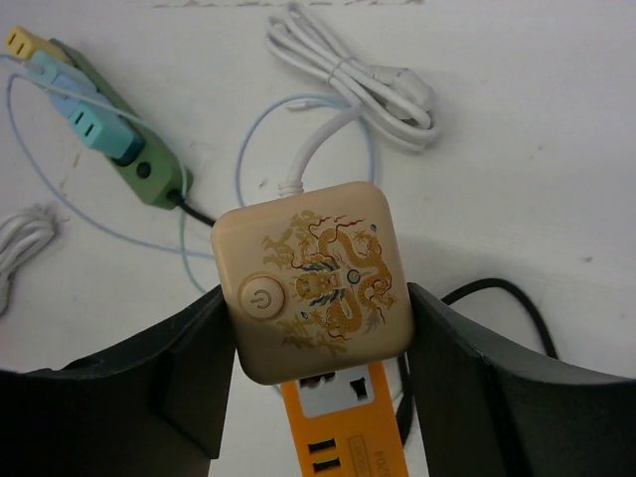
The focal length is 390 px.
If you subtract the horizontal image position of the long dark-green power strip at (149,179) from that of the orange strip at (348,426), measured from the left edge, is the result positive?
A: yes
B: no

A

To grab the beige cube plug from the side while staying clear of the long dark-green power strip at (149,179), approach from its right or left side, camera's view?
A: left
B: right

B

Suppose we store range-from-camera for the orange strip at (348,426) and the beige cube plug. Which gets the minimum of the two ranges, the beige cube plug or the orange strip at (348,426)?
A: the beige cube plug
B: the orange strip

A

